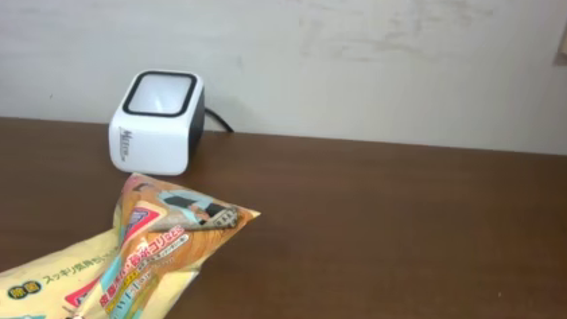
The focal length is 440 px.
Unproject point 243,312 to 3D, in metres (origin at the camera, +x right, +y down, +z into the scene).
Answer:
(-0.030, 0.115, 0.322)

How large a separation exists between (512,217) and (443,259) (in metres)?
0.128

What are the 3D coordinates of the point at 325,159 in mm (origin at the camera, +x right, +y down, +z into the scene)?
(55, 1, 571)

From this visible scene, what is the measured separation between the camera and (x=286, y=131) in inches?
25.10

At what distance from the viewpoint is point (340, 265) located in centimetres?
37.6

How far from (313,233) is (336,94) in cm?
25.3

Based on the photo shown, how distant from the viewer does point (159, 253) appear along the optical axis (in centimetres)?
30.9

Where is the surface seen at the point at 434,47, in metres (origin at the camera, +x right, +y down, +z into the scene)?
(0.198, -0.146, 0.575)

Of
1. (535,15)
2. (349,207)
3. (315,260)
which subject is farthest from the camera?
(535,15)

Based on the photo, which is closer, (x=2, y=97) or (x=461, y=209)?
(x=461, y=209)

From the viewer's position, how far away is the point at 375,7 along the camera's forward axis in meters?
0.557

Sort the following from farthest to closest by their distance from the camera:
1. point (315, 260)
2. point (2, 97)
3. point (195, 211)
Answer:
point (2, 97)
point (315, 260)
point (195, 211)

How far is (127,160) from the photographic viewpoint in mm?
503

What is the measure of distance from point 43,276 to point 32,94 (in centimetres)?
41.7

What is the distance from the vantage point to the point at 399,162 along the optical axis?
0.573 metres

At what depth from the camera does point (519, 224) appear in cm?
45.3

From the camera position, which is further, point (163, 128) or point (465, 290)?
point (163, 128)

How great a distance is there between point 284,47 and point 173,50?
0.150 m

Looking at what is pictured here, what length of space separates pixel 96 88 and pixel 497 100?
1.836 feet

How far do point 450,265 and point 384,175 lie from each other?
174mm

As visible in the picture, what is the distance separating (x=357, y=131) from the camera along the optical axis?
632 mm

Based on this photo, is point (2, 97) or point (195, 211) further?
point (2, 97)

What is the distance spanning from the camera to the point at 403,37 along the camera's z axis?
571mm
